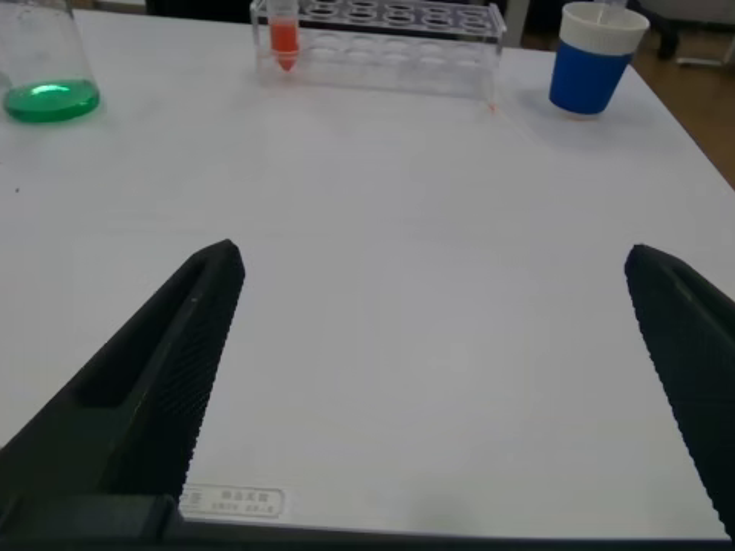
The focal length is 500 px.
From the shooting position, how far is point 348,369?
265mm

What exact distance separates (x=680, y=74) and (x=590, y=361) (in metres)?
2.906

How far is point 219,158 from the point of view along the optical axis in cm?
40.9

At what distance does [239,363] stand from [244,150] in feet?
0.710

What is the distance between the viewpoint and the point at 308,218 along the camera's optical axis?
1.172 ft

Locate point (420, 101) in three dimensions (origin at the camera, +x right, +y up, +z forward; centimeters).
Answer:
(5.4, 17.5, 50.1)

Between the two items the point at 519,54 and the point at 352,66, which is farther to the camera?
the point at 519,54

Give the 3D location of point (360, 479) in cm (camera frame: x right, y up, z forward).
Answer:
(-0.3, -9.1, 22.2)

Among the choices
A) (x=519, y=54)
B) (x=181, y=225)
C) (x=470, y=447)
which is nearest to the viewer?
(x=470, y=447)

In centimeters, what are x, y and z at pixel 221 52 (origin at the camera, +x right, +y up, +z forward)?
(-16.2, 24.9, 56.6)

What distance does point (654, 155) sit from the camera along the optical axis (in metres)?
0.444

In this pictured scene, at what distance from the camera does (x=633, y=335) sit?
0.944ft

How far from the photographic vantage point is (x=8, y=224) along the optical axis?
0.339m

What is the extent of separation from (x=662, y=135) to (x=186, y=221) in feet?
1.458

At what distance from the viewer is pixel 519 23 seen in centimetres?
164.0

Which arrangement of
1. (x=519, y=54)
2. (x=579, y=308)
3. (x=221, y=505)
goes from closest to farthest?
(x=221, y=505) < (x=579, y=308) < (x=519, y=54)

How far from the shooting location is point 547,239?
0.350 meters

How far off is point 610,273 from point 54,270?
354 millimetres

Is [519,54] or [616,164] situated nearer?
[616,164]

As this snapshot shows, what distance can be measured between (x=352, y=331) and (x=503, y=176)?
0.206 metres

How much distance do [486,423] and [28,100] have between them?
43.1 cm

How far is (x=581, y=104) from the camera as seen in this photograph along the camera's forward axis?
0.478 metres

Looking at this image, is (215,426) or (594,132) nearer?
(215,426)
